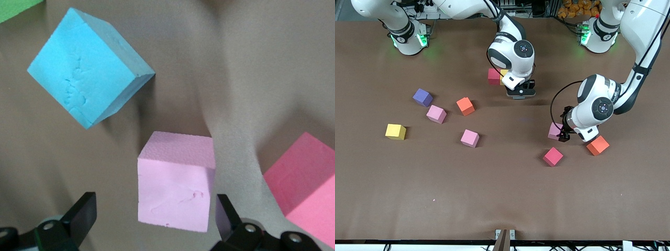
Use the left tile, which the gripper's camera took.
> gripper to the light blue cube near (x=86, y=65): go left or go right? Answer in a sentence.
I'd say left.
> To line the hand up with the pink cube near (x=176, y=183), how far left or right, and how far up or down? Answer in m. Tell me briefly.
About 0.017 m to the right and 0.020 m up.
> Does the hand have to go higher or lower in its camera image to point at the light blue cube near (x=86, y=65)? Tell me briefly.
Up from the camera's view.
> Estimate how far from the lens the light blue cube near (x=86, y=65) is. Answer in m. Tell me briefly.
Depth: 0.140 m.
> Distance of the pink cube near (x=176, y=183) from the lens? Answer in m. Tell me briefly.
Looks like 0.157 m.
